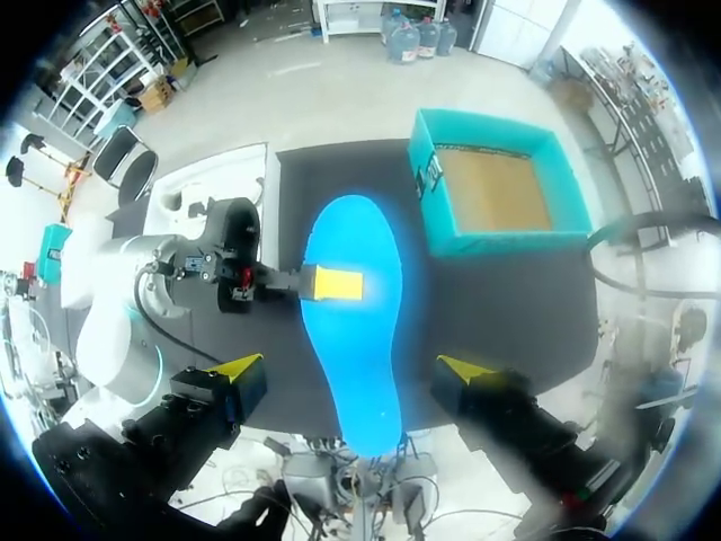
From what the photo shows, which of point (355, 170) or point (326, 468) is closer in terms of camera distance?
point (355, 170)

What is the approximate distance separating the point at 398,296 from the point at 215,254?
0.15 m

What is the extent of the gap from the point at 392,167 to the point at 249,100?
1886 millimetres

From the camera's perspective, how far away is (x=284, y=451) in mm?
1100

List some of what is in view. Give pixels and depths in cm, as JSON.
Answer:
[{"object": "teal shoebox", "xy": [501, 241], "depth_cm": 39.0}, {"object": "insole", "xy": [355, 316], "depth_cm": 19.7}]

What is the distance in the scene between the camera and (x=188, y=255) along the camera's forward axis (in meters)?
0.18

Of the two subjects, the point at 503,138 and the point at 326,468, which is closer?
the point at 503,138

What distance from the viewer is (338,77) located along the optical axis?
4.934 ft

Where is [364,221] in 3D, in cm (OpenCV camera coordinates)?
(1.0, -4.7, 21.0)

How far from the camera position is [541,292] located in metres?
0.47

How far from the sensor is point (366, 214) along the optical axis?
21.1cm

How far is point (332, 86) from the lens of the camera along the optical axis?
1.49 metres

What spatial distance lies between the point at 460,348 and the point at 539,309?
0.25m

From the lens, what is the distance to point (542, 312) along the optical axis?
46.3 centimetres

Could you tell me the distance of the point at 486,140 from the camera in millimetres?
467

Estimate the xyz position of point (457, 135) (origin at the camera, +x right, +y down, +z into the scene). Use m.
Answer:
(0.252, -0.332, 0.463)

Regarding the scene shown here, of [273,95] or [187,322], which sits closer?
[187,322]

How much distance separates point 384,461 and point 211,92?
3377 mm
